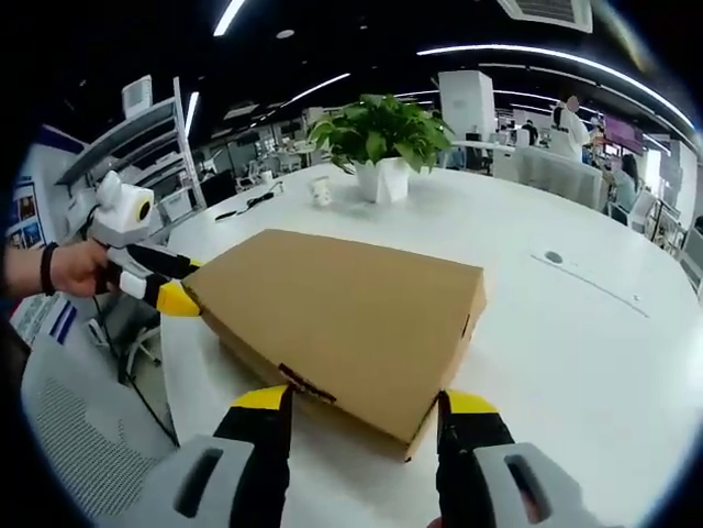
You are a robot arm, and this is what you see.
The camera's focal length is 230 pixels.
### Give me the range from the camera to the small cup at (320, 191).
Roughly 63.0 cm.

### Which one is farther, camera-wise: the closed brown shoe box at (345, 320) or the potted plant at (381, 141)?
The potted plant.

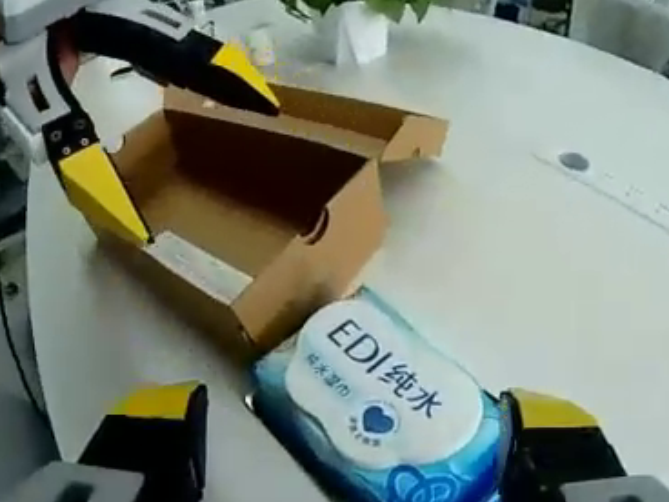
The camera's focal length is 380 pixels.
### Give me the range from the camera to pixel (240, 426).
Roughly 23.6 cm.

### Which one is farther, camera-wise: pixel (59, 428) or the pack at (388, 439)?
Pixel (59, 428).

